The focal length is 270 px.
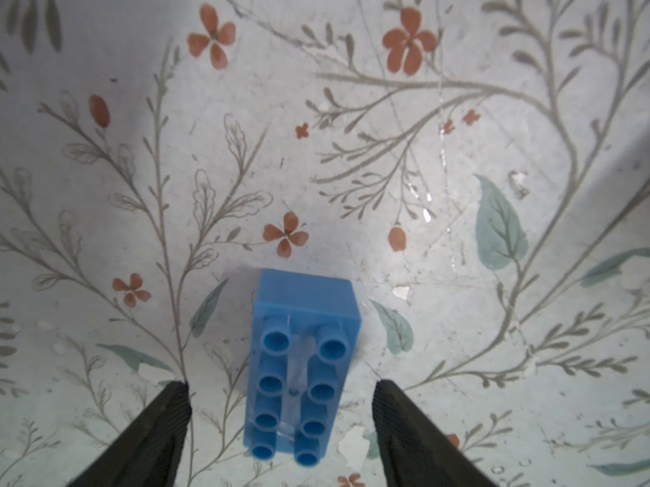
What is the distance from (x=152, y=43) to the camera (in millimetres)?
63

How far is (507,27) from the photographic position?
70 millimetres

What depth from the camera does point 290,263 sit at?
90 mm

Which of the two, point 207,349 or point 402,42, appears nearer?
point 402,42

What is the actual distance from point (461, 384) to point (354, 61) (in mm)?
115

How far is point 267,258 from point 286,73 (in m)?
0.051

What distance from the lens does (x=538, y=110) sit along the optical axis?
0.078 meters

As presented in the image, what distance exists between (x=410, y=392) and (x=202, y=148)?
0.115 metres

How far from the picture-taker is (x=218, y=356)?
10.3cm

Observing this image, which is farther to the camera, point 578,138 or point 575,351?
point 575,351

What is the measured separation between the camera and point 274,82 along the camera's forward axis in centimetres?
6.9

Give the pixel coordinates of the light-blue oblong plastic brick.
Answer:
(301, 367)

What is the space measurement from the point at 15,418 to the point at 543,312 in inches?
9.16

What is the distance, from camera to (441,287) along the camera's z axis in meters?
0.097

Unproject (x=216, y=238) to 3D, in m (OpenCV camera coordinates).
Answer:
(-0.036, -0.002, 0.085)

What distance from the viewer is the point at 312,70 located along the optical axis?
69 mm

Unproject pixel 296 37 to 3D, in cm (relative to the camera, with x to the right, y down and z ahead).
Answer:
(-0.7, -4.8, 6.6)
